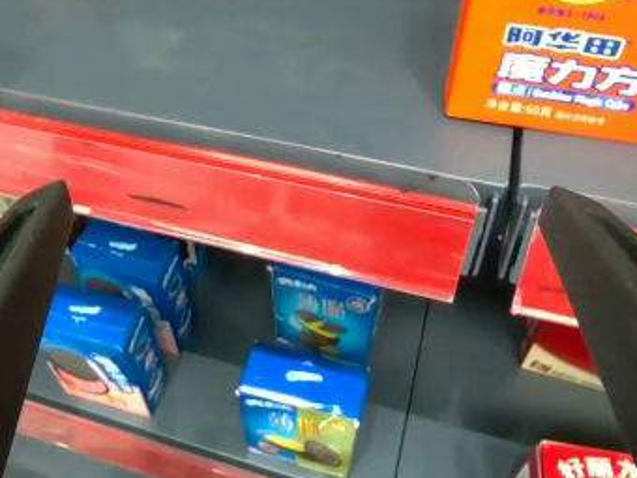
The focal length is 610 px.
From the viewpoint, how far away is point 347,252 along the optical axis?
247 mm

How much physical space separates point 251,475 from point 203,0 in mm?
415

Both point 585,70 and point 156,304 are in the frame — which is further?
point 156,304

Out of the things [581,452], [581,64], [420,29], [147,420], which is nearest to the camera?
[581,64]

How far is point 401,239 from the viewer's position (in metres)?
0.236

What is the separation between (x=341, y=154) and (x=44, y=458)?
0.638 m

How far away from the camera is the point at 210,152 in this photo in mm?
244

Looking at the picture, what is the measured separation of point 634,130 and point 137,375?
16.64 inches

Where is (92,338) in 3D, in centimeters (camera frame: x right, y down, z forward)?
(-18.3, 8.0, 48.8)

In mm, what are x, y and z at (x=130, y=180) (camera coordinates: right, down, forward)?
(-81, -25, 260)

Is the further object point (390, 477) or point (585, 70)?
point (390, 477)

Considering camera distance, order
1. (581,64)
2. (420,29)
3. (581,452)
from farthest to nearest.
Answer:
1. (581,452)
2. (420,29)
3. (581,64)

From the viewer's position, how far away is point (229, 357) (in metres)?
0.610

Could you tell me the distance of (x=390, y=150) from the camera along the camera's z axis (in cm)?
23.8

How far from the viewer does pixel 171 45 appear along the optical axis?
28.6cm

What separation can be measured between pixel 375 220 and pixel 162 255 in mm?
324

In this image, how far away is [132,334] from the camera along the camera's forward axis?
1.606 ft

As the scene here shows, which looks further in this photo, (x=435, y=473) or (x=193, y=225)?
(x=435, y=473)

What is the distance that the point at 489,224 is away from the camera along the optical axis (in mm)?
230

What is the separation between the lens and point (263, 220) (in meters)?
0.252

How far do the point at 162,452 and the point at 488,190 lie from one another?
45.6cm

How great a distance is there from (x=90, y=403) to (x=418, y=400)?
12.29 inches

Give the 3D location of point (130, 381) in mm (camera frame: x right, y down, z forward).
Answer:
(-163, 123, 523)
